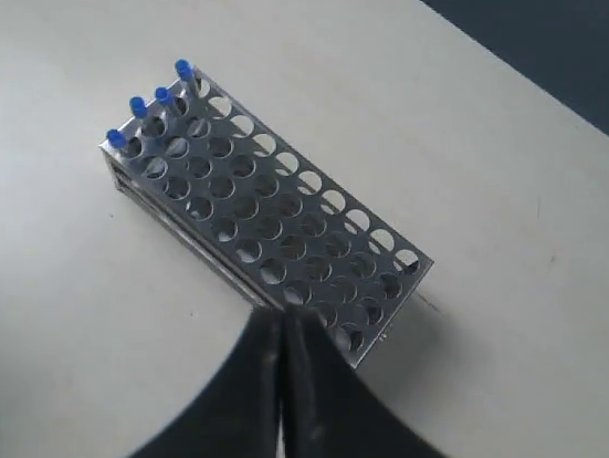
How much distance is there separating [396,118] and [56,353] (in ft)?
1.335

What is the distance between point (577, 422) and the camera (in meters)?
0.521

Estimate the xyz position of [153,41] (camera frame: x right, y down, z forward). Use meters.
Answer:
(-0.163, -0.202, 0.575)

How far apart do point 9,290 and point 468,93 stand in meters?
0.514

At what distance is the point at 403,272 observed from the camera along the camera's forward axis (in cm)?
44.6

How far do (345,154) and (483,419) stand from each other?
0.283m

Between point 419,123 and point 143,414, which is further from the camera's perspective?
point 419,123

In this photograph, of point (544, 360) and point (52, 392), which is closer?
point (52, 392)

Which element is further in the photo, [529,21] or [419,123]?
[529,21]

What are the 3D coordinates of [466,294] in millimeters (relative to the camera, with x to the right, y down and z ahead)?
(158, 64, 544)

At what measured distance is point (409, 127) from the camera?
23.57 inches

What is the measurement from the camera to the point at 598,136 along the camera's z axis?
0.636m

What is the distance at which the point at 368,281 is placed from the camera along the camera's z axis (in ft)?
1.434

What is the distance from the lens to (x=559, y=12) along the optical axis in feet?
2.352

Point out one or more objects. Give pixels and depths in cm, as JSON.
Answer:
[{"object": "rack", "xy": [268, 211], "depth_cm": 44.6}]

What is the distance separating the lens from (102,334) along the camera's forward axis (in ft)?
1.545

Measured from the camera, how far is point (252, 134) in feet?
1.522

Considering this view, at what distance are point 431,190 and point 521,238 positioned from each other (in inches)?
4.04
